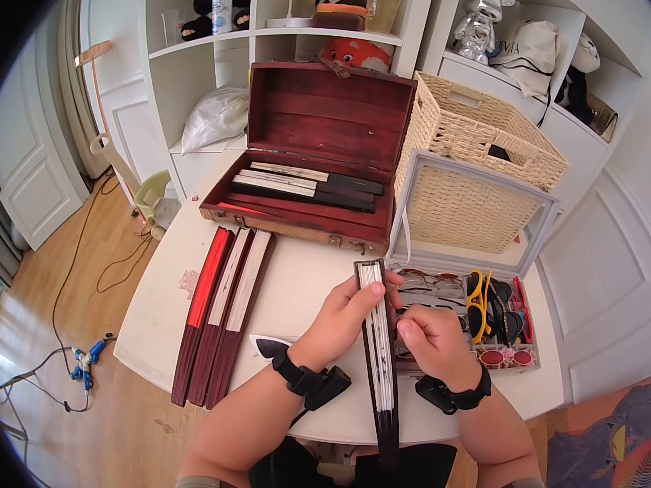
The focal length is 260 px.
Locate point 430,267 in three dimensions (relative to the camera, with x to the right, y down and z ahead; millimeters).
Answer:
(190, 43, 438)

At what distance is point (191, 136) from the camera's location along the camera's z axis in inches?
26.85

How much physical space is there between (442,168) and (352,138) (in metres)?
0.299

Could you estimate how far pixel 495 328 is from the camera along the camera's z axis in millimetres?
376

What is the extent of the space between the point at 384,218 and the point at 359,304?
0.319m

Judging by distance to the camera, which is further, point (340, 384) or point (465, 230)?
point (465, 230)

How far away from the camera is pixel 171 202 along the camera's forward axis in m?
1.274

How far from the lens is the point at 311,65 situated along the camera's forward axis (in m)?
0.452

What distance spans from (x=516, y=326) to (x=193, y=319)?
55.9 centimetres

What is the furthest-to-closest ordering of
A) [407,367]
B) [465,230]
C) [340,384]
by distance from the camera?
[465,230]
[407,367]
[340,384]

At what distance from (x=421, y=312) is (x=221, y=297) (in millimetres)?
312

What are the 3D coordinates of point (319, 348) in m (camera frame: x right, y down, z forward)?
(-0.008, 0.117, 0.270)

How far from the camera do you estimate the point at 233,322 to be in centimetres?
37.4

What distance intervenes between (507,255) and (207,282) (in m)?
0.661

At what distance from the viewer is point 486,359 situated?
1.084ft

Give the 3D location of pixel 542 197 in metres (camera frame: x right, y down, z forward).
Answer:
(0.395, -0.094, 0.338)

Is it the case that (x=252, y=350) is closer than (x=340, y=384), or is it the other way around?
(x=340, y=384)

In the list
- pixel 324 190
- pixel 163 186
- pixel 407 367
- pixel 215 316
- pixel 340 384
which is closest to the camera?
pixel 340 384

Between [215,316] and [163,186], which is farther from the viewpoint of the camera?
[163,186]

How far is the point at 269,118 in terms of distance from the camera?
62.6 cm

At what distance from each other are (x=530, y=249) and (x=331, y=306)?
0.439 meters

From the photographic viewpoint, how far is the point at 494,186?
0.377 meters

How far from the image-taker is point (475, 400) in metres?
0.234
